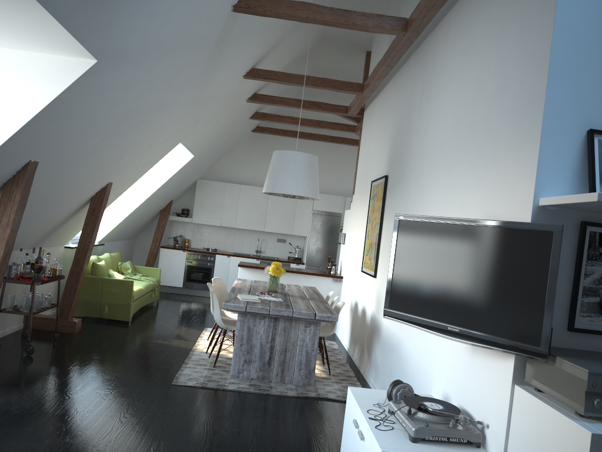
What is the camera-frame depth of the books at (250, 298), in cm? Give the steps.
Edges: (237, 297), (259, 299)
Real size across the view ~ 23.2 cm
Size in pixels = sqrt((259 - 237)**2 + (299 - 297)**2) = 22 px
Focal length ~ 520 px
Depth = focal length * real size / size in pixels = 520 * 23.2 / 22 = 548.4 cm
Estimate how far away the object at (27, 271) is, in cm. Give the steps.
Edges: (29, 260), (23, 280)
Real size across the view ~ 21.3 cm
Size in pixels = sqrt((29 - 23)**2 + (280 - 260)**2) = 21 px
Depth = focal length * real size / size in pixels = 520 * 21.3 / 21 = 527.4 cm
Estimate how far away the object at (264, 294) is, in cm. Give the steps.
Edges: (255, 293), (273, 295)
Real size across the view ~ 21.1 cm
Size in pixels = sqrt((273 - 255)**2 + (295 - 293)**2) = 18 px
Depth = focal length * real size / size in pixels = 520 * 21.1 / 18 = 609.6 cm
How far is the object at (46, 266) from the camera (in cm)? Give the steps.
Edges: (45, 254), (46, 279)
Real size across the view ~ 25.7 cm
Size in pixels = sqrt((46 - 45)**2 + (279 - 254)**2) = 25 px
Depth = focal length * real size / size in pixels = 520 * 25.7 / 25 = 534.6 cm
